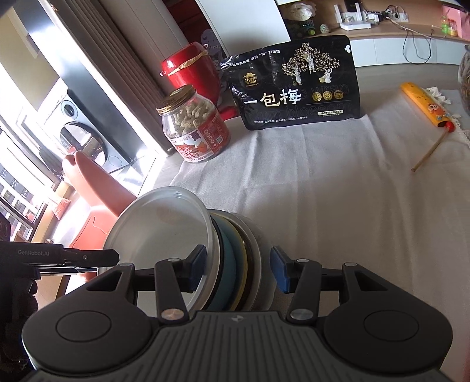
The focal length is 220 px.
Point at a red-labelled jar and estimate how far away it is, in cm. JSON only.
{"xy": [194, 127], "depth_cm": 40.0}
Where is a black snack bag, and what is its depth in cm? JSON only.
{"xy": [301, 81], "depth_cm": 33.9}
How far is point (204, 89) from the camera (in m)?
1.106
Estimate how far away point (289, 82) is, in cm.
34.7
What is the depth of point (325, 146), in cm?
34.5
